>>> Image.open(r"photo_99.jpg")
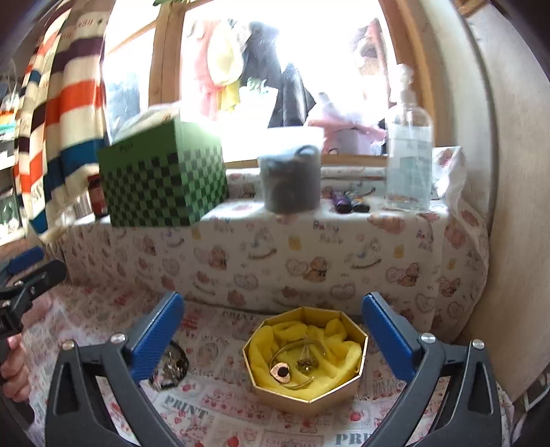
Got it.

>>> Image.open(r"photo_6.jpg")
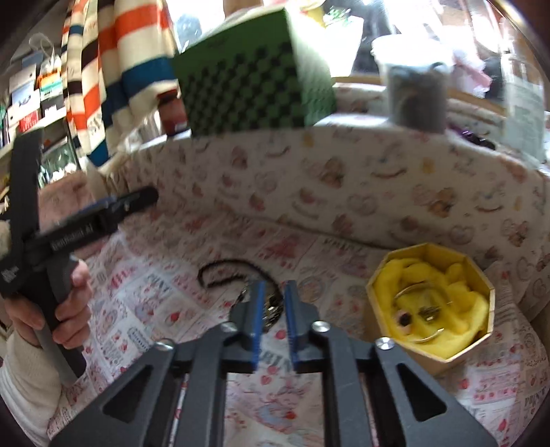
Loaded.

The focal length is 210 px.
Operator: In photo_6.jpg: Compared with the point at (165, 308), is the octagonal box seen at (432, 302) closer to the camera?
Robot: Yes
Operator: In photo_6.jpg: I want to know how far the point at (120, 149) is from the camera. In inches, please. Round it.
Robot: 14 inches
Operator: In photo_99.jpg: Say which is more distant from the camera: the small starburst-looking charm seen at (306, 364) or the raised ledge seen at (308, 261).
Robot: The raised ledge
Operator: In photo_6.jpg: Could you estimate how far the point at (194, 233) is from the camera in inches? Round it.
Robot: 13 inches
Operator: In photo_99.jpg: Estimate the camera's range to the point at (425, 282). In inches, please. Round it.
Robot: 9 inches
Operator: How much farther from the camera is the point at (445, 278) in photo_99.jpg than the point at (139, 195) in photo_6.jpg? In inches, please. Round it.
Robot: 3 inches
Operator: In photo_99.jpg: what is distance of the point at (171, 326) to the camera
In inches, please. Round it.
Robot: 3 inches
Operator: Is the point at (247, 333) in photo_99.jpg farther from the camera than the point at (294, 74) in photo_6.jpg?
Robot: Yes
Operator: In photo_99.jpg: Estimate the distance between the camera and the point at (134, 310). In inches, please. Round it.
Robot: 11 inches
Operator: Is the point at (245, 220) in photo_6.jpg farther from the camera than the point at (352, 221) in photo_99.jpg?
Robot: Yes
